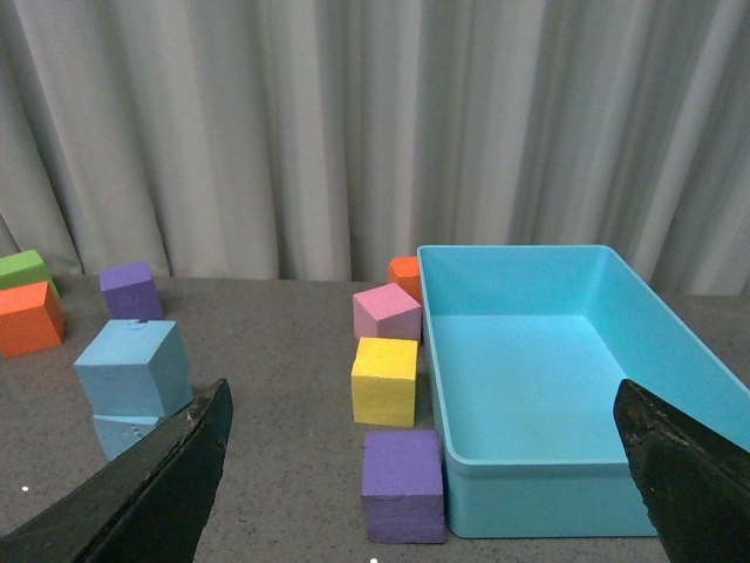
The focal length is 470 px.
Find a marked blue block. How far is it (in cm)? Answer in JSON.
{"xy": [134, 368], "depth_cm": 37.5}
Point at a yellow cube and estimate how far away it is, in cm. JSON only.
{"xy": [383, 370], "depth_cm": 43.5}
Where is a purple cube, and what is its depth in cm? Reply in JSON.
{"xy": [402, 475], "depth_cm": 34.2}
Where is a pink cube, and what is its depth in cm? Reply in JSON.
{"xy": [387, 313], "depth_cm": 52.2}
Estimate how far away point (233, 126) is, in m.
0.598
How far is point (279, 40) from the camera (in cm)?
56.6
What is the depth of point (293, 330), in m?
0.606
